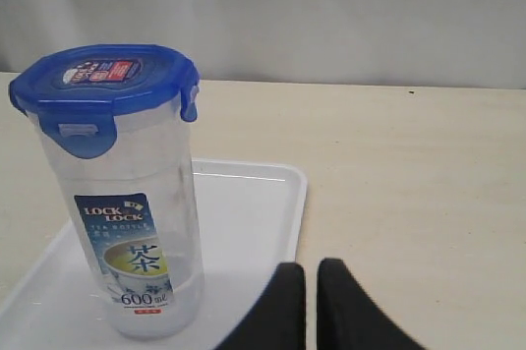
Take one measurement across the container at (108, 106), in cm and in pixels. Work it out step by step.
Physical size ~ 18.2 cm
Opposite edges: (103, 45), (110, 323)
Size in pixels = sqrt((110 - 103)**2 + (323 - 45)**2) = 278 px
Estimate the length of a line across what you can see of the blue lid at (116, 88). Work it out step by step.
Physical size ~ 7.8 cm
Opposite edges: (39, 118), (191, 61)
Size in pixels = sqrt((191 - 39)**2 + (118 - 61)**2) = 162 px
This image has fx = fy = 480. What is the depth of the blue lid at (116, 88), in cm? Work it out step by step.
Depth = focal length * physical size / size in pixels = 480 * 7.8 / 162 = 23.1 cm
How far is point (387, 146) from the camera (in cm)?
54.9
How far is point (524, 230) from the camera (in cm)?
43.0
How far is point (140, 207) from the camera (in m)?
0.264
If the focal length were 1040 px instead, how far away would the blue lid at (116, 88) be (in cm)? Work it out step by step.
Depth = focal length * physical size / size in pixels = 1040 * 7.8 / 162 = 50.1 cm
